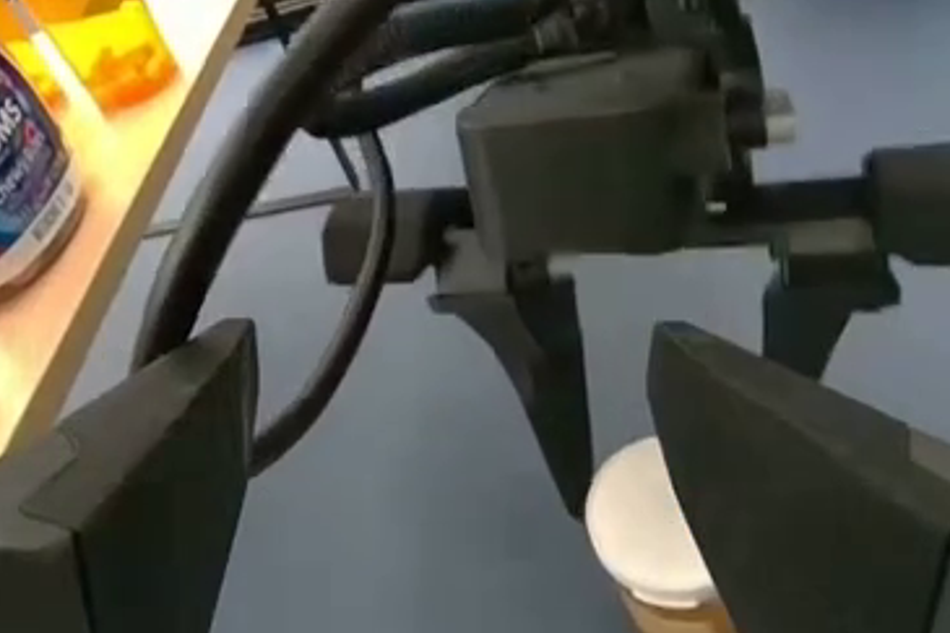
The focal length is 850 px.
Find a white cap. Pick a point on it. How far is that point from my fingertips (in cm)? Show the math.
Where the fingertips would meet: pixel (458, 356), depth ~ 11.0 cm
White cap: pixel (646, 550), depth ~ 22.3 cm
Ahead = object depth - fingertip depth = 22.3 - 11.0 = 11.3 cm
Right of the fingertips ~ 6.1 cm
Down from the fingertips ~ 7.2 cm
Total distance = sqrt(ahead**2 + right**2 + down**2) = sqrt(11.3**2 + 6.1**2 + 7.2**2) = 14.7 cm
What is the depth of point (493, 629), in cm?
28.7
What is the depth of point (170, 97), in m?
0.34
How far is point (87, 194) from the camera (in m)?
0.30
